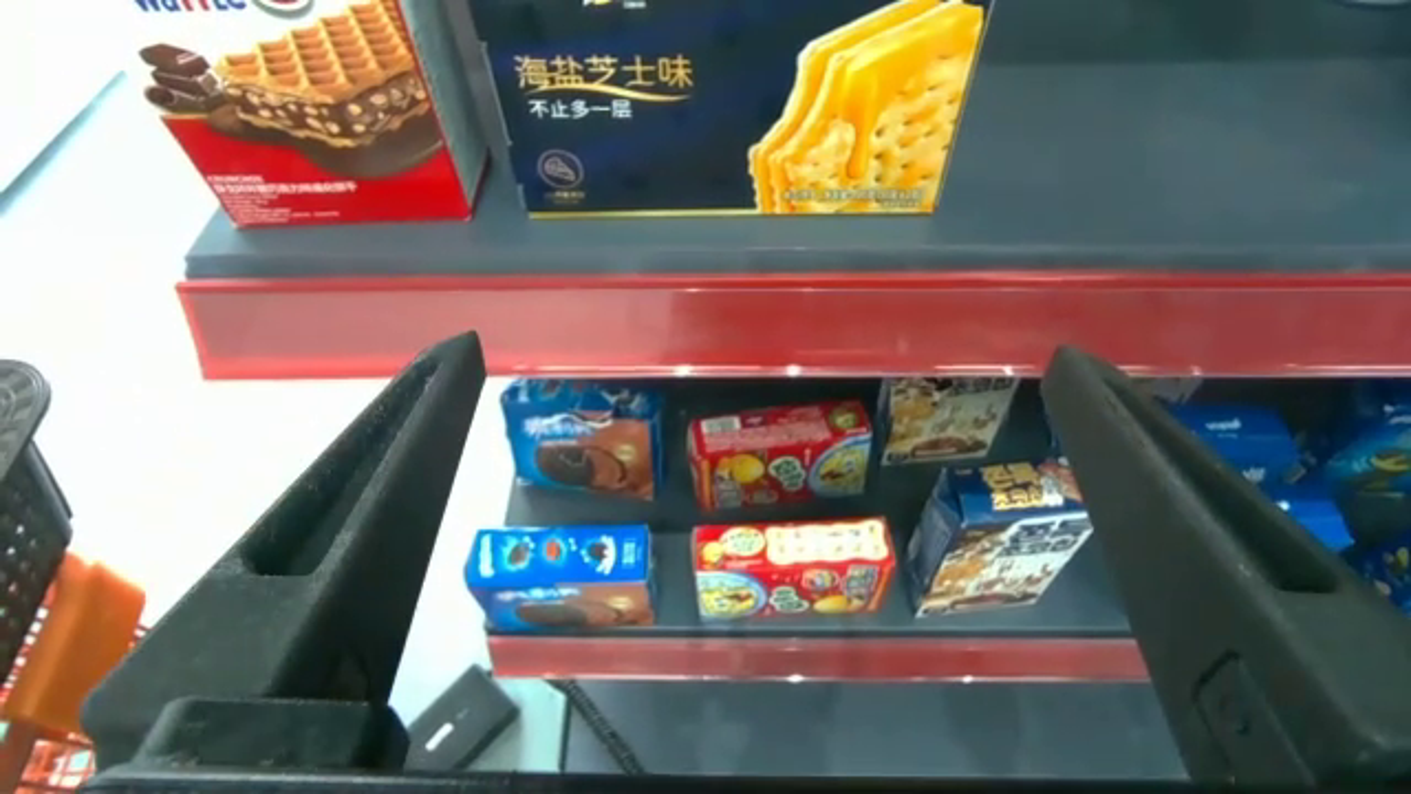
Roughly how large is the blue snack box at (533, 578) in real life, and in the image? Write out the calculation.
Real size ~ 13.3 cm
Edge pixels: (466, 580), (649, 575)
Size in pixels = sqrt((649 - 466)**2 + (580 - 575)**2) = 183 px
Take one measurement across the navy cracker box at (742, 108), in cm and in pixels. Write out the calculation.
Real size ~ 15.4 cm
Edge pixels: (499, 108), (960, 108)
Size in pixels = 960 - 499 = 461 px
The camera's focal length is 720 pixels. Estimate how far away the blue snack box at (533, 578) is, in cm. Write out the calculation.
Depth = focal length * real size / size in pixels = 720 * 13.3 / 183 = 52.3 cm
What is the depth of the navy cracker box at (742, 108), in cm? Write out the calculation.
Depth = focal length * real size / size in pixels = 720 * 15.4 / 461 = 24.1 cm
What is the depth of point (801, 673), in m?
0.580
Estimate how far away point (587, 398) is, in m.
0.585
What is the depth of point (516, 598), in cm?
52.8
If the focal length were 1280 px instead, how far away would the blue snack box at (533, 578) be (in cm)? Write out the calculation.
Depth = focal length * real size / size in pixels = 1280 * 13.3 / 183 = 93.0 cm
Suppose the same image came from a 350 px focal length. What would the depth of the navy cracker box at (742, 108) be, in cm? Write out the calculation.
Depth = focal length * real size / size in pixels = 350 * 15.4 / 461 = 11.7 cm
